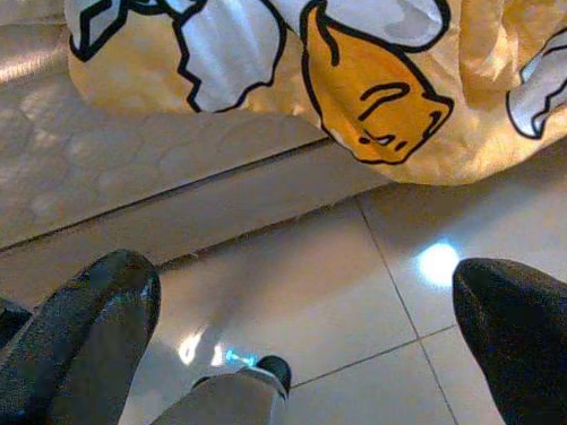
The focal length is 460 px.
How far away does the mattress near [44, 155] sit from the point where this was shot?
Roughly 39.4 centimeters.

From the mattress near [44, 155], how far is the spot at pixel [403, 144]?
Roughly 31.3 centimeters.

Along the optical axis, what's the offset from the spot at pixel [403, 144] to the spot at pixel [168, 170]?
Roughly 6.7 centimeters.

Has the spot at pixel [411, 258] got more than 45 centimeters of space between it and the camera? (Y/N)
Y.

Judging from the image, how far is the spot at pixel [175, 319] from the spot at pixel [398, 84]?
Roughly 48.5 centimeters.

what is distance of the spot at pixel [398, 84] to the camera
Roughly 36.0 centimeters.

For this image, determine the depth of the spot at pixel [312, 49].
Roughly 34.4 centimeters.

